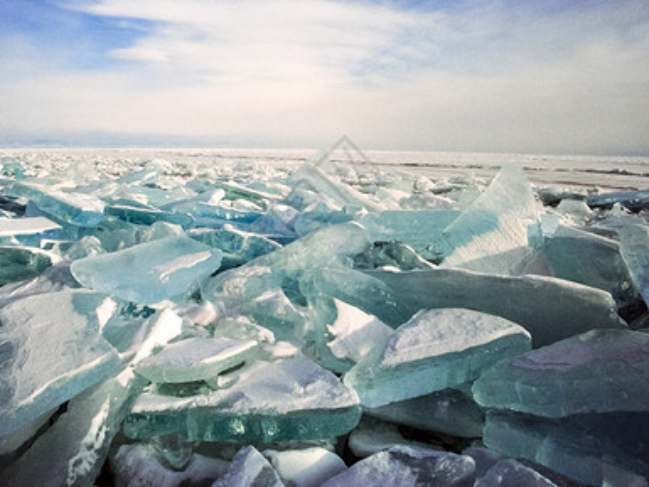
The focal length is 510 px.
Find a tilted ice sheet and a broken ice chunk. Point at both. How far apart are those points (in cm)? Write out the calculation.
Tilted ice sheet: at (253, 406), depth ≈ 137.5 cm
Broken ice chunk: at (504, 299), depth ≈ 180.8 cm
Offset in the image plane ≈ 89.5 cm
Depth offset = 180.8 - 137.5 = 43.3 cm
Straight-line distance = sqrt(offset in the image plane^2 + depth offset^2) = sqrt(89.5^2 + 43.3^2) = 99.4 cm
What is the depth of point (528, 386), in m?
1.343
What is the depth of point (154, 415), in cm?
138.8
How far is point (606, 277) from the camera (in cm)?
216.1
